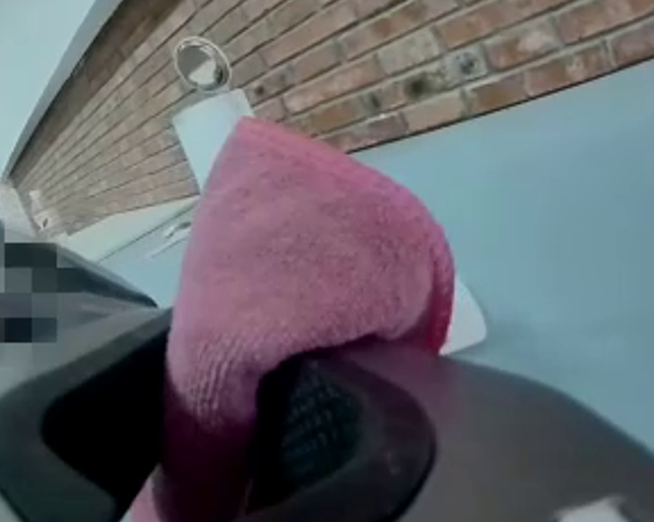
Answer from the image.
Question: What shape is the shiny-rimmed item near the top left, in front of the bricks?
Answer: It looks round, roughly circular.

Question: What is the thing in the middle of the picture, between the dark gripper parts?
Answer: It is a pink cloth with a soft, towel-like texture.

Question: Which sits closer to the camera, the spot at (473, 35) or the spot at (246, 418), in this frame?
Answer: the spot at (246, 418)

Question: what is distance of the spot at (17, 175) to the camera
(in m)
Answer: about 2.36 m

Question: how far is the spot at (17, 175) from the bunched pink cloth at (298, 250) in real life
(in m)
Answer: about 3.74 m

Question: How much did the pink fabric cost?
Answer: The photo can't tell me that.

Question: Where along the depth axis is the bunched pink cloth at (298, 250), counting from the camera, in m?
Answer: about 0.09 m

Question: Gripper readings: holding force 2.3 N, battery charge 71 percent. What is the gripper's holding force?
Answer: 2.3 N

